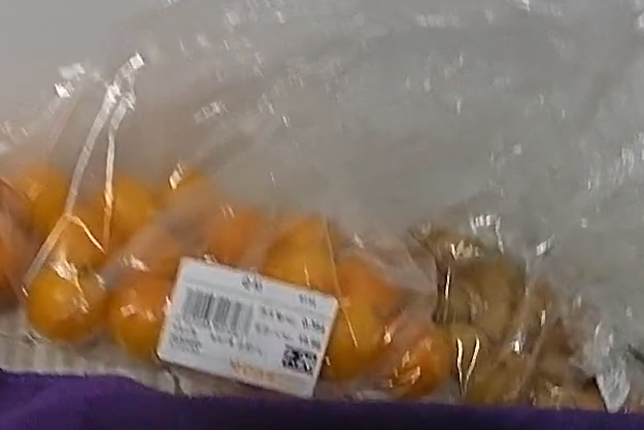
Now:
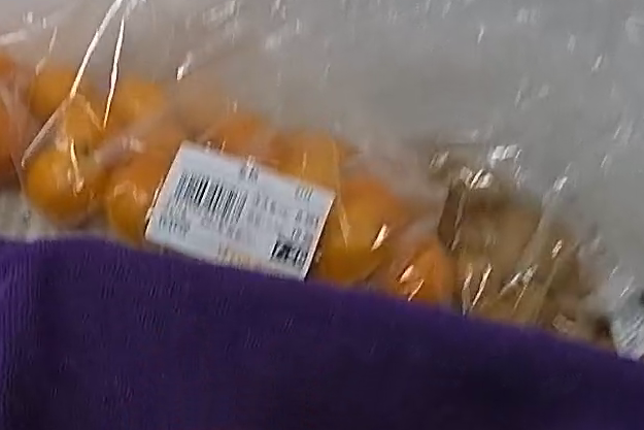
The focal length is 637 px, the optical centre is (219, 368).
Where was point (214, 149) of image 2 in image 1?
[216, 262]
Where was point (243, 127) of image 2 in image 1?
[240, 230]
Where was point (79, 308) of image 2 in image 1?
out of view
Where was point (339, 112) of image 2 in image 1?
[328, 201]
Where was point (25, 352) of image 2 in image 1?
out of view
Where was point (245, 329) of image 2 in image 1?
out of view
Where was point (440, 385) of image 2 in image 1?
out of view
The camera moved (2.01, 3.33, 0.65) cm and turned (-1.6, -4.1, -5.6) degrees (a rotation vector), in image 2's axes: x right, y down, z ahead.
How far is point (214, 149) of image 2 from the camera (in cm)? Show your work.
Match in image 1: (216, 262)
Lens distortion: too large to triangulate
Depth ~ 21.7 cm
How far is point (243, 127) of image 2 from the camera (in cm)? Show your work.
Match in image 1: (240, 230)
Lens distortion: too large to triangulate
Depth ~ 22.3 cm
